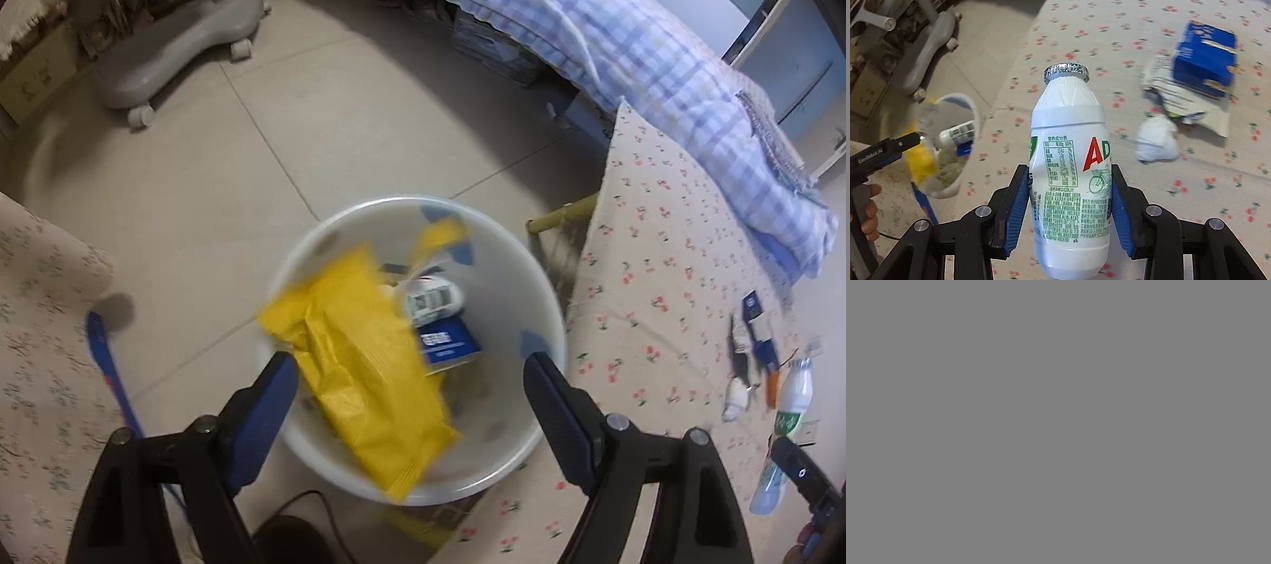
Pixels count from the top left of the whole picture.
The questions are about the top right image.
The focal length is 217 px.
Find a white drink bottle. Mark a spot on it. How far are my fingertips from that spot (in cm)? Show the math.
Where the fingertips would meet: at (1071, 175), depth ≈ 12.9 cm
White drink bottle: at (1071, 170), depth ≈ 10.1 cm
Forward = object depth - fingertip depth = 10.1 - 12.9 = -2.8 cm
Right of the fingertips ≈ 0.0 cm
Down from the fingertips ≈ -1.1 cm
Total distance = √(forward² + right² + down²) = √((-2.8)² + 0.0² + (-1.1)²) = 3.0 cm
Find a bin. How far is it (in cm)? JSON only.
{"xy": [972, 110], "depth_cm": 31.6}
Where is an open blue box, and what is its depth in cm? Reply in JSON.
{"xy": [1203, 59], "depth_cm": 15.7}
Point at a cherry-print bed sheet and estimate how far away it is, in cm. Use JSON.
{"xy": [1225, 201], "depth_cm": 14.5}
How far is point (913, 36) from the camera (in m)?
1.251
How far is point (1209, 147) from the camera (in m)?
0.169
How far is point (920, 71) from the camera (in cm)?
91.8
